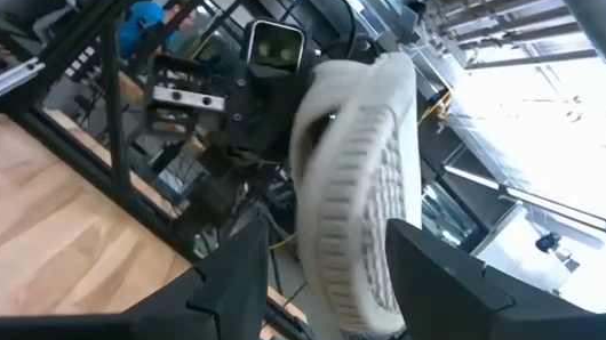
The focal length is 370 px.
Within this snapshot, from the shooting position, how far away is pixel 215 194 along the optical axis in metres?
0.681

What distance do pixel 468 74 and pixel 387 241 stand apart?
4.218 metres

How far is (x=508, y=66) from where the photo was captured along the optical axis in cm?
322.3

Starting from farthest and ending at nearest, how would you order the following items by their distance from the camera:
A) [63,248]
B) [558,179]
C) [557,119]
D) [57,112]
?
1. [558,179]
2. [557,119]
3. [57,112]
4. [63,248]

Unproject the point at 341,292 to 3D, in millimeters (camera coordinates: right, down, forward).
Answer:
(13, 42, 129)

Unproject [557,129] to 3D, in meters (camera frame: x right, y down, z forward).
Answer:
(2.426, -0.387, 3.532)

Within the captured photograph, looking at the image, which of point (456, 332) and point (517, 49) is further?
point (517, 49)

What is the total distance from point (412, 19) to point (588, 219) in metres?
2.246

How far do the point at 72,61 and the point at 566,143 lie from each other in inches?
162.39

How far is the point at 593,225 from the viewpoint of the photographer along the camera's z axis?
9.863 ft

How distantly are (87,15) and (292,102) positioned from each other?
0.568 metres

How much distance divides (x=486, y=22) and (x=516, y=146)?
1698 mm

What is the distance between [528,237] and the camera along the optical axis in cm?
477.4

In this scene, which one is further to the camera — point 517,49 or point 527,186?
point 527,186

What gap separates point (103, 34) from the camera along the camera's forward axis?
623 millimetres

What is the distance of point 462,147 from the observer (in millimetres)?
4681

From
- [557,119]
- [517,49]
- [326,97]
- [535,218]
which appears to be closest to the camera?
[326,97]

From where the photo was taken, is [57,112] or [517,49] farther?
[517,49]

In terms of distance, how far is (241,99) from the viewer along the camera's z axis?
247 mm

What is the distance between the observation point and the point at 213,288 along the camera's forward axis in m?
0.067

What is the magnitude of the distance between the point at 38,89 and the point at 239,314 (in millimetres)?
713

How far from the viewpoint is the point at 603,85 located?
2.792m

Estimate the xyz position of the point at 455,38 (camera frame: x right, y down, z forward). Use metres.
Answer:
(1.443, -1.248, 3.505)
